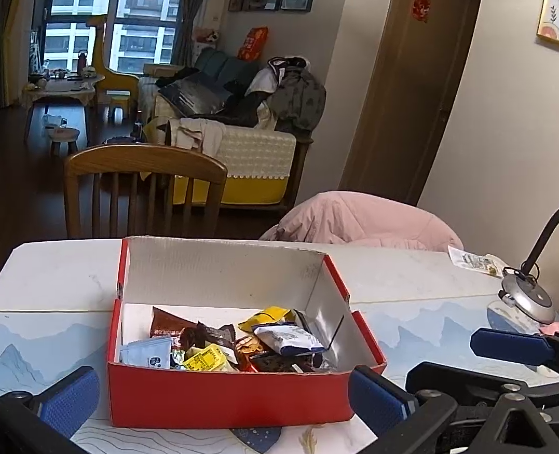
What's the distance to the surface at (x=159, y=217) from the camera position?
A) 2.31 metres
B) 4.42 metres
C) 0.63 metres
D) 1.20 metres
A
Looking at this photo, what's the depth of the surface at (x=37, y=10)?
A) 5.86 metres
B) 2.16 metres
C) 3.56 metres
C
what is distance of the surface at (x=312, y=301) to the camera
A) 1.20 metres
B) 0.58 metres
B
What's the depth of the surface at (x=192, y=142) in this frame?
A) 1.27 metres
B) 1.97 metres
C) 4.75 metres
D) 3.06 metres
B
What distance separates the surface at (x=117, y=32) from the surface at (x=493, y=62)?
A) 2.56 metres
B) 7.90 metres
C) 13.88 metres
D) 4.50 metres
D
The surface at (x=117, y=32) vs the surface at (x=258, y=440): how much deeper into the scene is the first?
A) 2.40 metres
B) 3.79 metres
B
